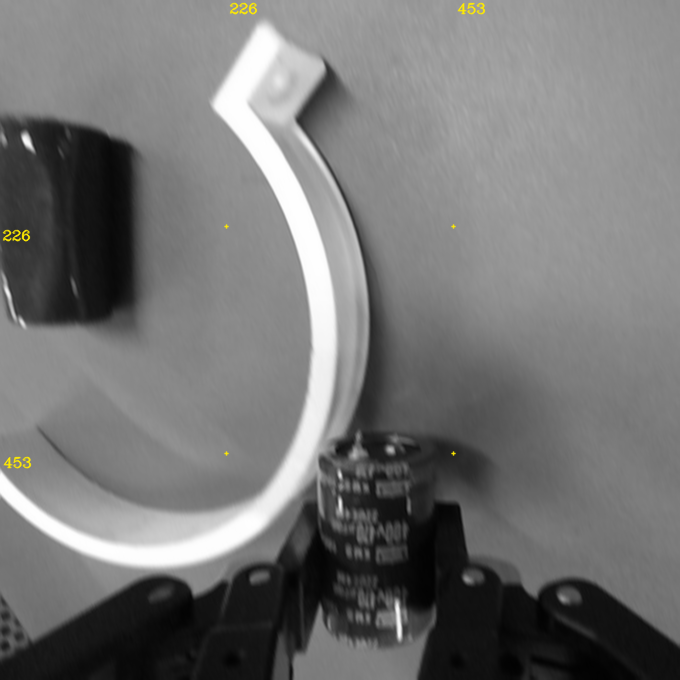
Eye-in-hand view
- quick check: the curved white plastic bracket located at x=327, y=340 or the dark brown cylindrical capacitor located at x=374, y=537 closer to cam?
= dark brown cylindrical capacitor
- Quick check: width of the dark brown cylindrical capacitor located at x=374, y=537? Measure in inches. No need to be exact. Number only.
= 1
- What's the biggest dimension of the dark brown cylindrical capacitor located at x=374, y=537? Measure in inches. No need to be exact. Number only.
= 2
